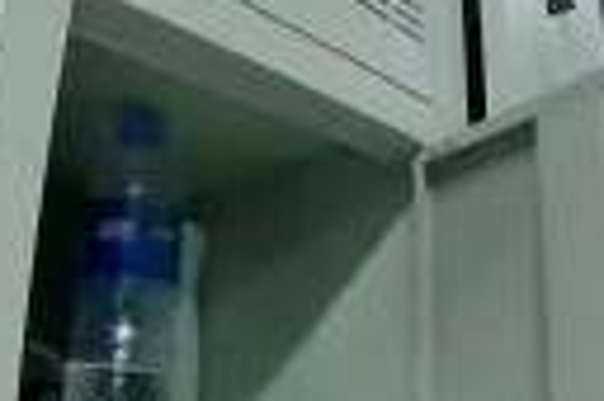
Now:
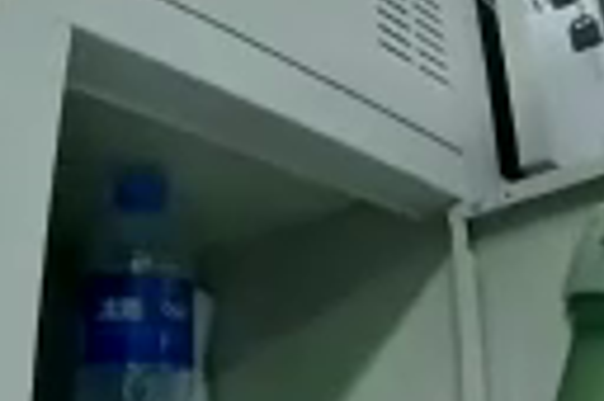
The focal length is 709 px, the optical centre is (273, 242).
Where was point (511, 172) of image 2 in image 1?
[476, 120]
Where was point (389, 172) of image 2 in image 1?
[362, 118]
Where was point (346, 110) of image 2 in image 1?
[319, 60]
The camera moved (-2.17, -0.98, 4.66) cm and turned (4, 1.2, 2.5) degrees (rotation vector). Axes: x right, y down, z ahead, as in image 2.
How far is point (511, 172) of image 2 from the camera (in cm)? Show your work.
Match in image 1: (476, 120)
Lens distortion: too large to triangulate
Depth by eye ~ 43.1 cm
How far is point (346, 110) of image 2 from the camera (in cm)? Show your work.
Match in image 1: (319, 60)
Lens distortion: small
With the camera's turn undone = (319, 60) rotated by (-4, -1.2, -2.5) degrees = (297, 111)
Shift in x = 297 - 346 = -49 px
Pixels from centre = 297 - 273 = 24 px
Depth = (focal length * move right - pixels from centre * move ahead) / shift = (709 * (-2.17) - 24 * 4.66) / (-49) = (-1538.53 - 111.84) / (-49) = -1650.37 / (-49) = 33.7 cm
